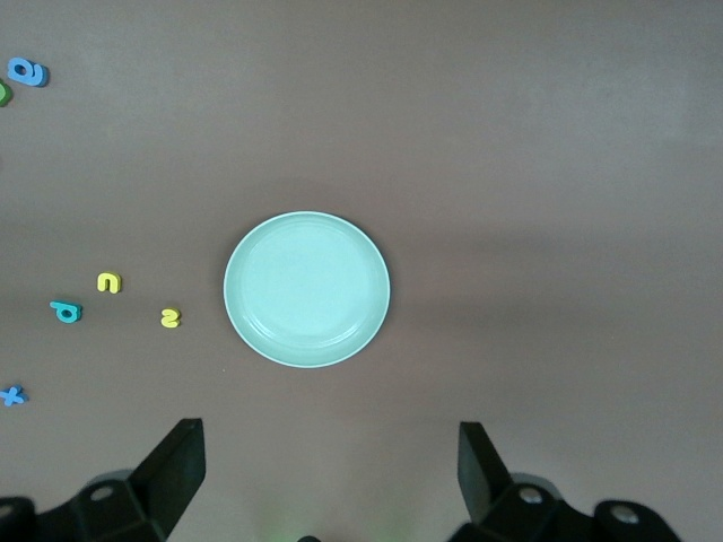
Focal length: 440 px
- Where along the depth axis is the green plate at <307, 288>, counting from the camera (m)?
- 0.546 meters
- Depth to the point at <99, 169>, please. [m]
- 0.493 meters
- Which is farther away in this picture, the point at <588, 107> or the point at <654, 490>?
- The point at <654, 490>
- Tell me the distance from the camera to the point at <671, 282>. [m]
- 0.575 meters
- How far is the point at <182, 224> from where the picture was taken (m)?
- 0.517 meters
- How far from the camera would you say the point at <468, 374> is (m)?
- 0.599 meters
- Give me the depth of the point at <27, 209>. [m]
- 0.501 meters
